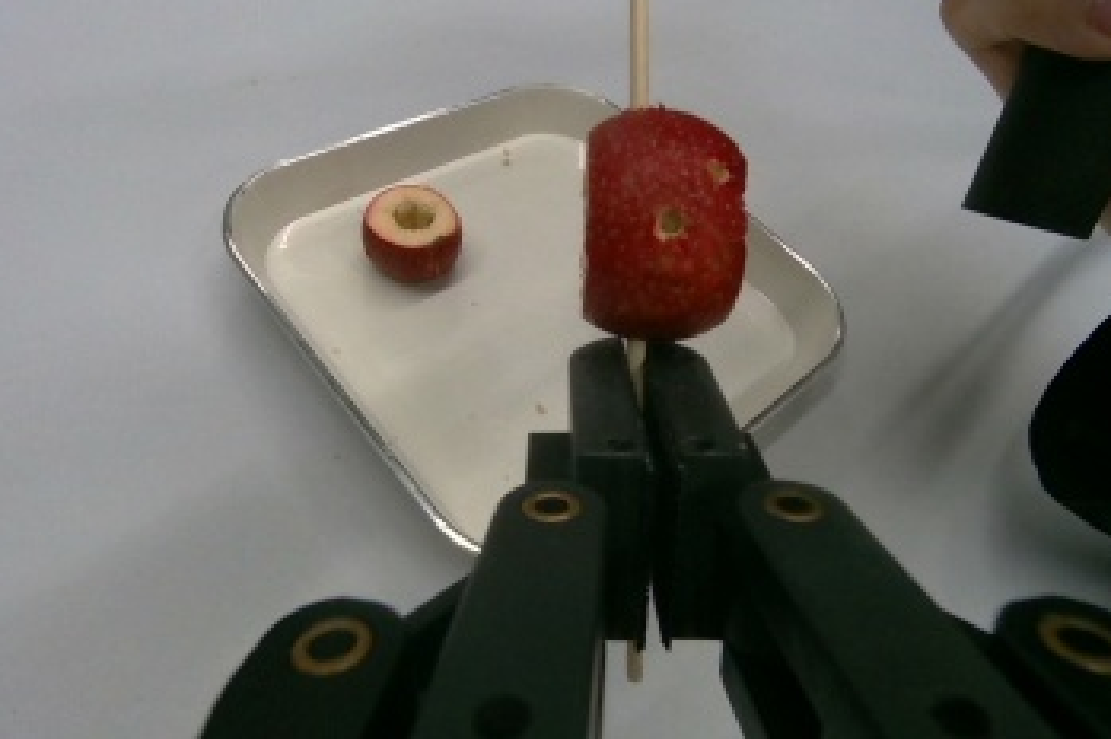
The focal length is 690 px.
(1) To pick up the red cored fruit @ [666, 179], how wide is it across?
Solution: 0.8 inches, roughly.
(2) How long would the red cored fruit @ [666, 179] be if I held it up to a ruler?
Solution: My estimate is 1.2 inches.
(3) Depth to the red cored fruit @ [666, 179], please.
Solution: 3.5 inches, roughly.
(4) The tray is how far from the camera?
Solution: Somewhere near 7.8 inches.
